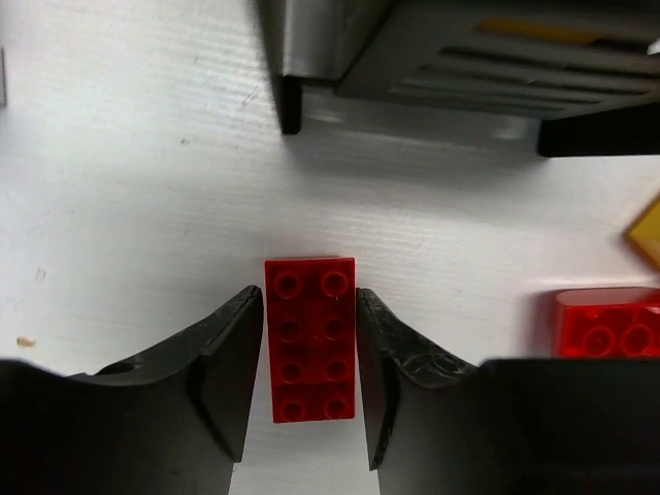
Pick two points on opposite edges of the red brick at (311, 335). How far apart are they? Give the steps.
Physical size ≈ 6.1 cm
Edge pixels: (309, 259), (315, 420)
Size in pixels = √((315 − 309)² + (420 − 259)²) = 161 px
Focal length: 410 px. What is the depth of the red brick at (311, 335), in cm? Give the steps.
Distance = focal length × physical size ÷ size in pixels = 410 × 6.1 ÷ 161 = 15.5 cm
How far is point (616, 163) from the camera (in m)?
0.161
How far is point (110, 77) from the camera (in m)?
0.141
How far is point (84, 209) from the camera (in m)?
0.150
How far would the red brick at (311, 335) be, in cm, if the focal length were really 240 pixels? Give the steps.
Distance = focal length × physical size ÷ size in pixels = 240 × 6.1 ÷ 161 = 9.1 cm
